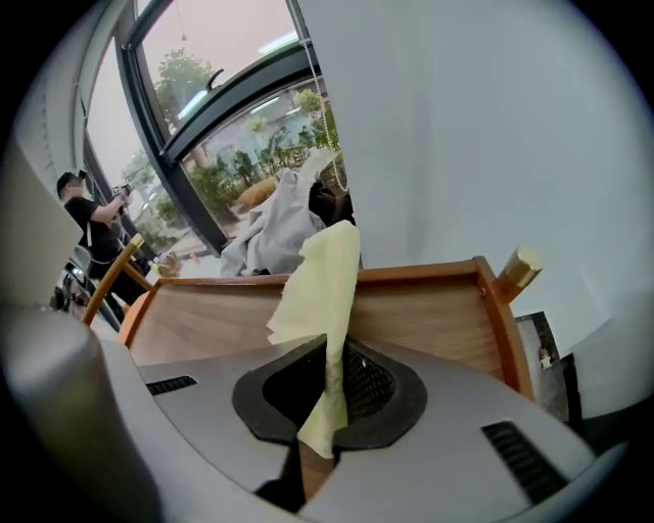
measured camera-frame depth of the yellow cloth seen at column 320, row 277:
119 mm.
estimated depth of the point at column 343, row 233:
103 mm.
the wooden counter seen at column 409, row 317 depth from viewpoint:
108 mm.
